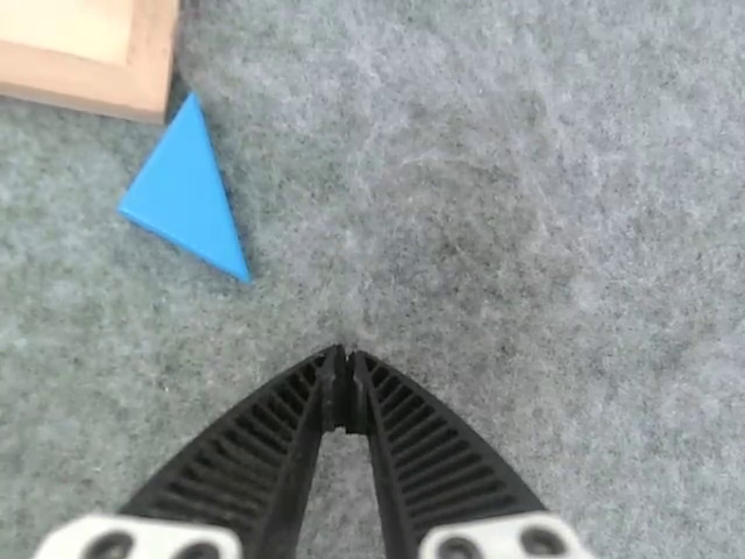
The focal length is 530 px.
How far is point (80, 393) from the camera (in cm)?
12.6
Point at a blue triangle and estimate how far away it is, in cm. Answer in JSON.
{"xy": [177, 200], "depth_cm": 12.9}
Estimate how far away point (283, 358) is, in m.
0.14
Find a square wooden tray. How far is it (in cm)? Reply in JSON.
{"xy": [84, 55], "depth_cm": 12.7}
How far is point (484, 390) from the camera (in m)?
0.16
